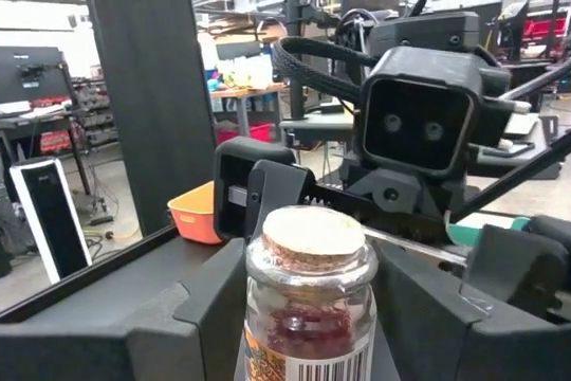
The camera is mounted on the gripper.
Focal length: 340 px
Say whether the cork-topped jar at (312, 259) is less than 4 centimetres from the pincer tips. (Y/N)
Y

